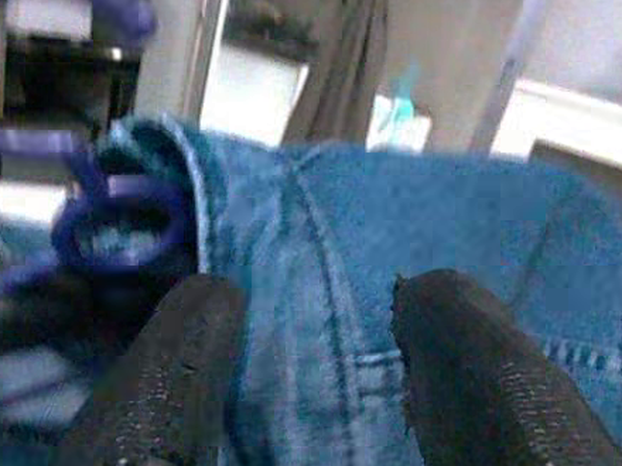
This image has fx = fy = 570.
Q1. Need the farther of the point at [212, 295] and the point at [615, 242] from the camera. Reply in plain English.
A1. I'd go with the point at [615, 242].

Q2. What is the depth value of the point at [352, 295], in cm? Reply in plain English.
A2. It's roughly 16.1 centimeters from the lens.

Q3. Which is at less depth: the point at [588, 116] or the point at [2, 408]? Reply in plain English.
A3. The point at [2, 408] is the nearer one.

Q4. Estimate the distance between the camera and the point at [479, 242]. Report lengths in cm. Reply in plain English.
A4. Roughly 20.7 centimeters.

Q5. distance between the point at [479, 242] and the point at [615, 242], in cm? Reply in plain English.
A5. The distance is about 6.2 centimeters.

Q6. I'd like the distance from the camera to the point at [67, 247]. Report lengths in cm. Reply in plain English.
A6. Estimated at 17.6 centimeters.

